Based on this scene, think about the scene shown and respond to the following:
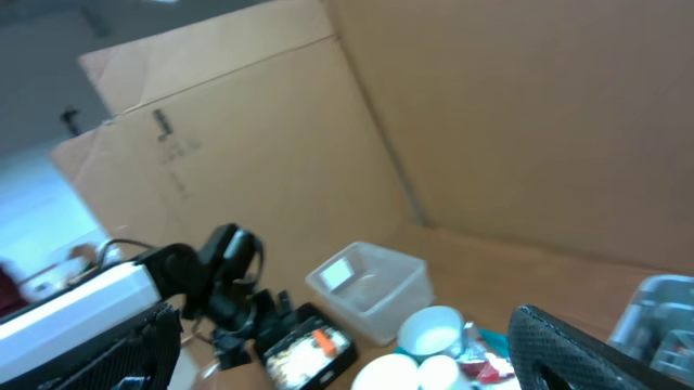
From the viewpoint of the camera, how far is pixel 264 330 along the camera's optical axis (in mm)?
517

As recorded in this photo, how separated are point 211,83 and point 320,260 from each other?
0.57 metres

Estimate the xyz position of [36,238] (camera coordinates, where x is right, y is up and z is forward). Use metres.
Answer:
(-2.526, -0.373, 2.859)

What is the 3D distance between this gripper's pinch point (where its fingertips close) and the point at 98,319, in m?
0.38

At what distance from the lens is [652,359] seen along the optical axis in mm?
444

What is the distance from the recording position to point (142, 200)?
0.83 metres

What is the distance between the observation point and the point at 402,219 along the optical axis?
1.17 meters

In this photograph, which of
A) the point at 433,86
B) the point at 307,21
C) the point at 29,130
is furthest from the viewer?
the point at 29,130

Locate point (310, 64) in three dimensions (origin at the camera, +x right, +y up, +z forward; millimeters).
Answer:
(-94, 367, 997)

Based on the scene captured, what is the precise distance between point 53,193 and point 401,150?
3.17 metres

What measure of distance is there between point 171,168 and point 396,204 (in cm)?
66.9

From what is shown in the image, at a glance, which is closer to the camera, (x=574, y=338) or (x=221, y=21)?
(x=574, y=338)

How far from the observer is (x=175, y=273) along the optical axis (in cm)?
41.7

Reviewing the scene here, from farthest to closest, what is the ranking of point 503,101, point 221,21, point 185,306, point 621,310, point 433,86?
point 221,21 > point 433,86 > point 503,101 > point 621,310 > point 185,306

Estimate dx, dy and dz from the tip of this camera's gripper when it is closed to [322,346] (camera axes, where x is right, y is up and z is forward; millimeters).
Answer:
(-47, -303, 680)

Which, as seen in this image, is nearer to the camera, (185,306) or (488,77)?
(185,306)

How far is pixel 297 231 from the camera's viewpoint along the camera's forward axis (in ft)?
3.33

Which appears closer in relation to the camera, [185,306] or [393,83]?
[185,306]

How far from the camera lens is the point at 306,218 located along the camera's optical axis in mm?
1023

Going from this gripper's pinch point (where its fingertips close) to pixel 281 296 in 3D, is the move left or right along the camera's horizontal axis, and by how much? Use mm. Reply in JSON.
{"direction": "left", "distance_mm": 101}

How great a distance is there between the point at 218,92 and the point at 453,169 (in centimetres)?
62.6

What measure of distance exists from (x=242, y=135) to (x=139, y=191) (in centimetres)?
27.9

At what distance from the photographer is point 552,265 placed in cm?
71.4

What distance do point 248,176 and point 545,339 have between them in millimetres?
916

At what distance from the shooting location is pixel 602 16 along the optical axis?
472mm

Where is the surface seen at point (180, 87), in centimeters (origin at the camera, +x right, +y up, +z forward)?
(-39.9, 26.0, 85.4)

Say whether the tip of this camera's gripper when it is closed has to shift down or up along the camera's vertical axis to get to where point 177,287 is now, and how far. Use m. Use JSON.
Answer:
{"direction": "down", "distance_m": 0.078}
